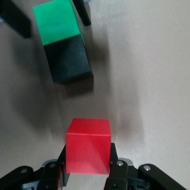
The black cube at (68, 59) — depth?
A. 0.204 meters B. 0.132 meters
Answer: B. 0.132 meters
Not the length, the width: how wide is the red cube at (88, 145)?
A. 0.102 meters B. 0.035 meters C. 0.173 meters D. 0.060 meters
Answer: B. 0.035 meters
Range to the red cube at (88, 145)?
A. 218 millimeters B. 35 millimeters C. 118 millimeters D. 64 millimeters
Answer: C. 118 millimeters
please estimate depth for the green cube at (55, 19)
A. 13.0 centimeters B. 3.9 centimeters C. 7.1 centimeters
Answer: A. 13.0 centimeters
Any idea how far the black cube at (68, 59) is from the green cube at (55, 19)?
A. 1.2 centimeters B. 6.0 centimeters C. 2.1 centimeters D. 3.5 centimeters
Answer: D. 3.5 centimeters
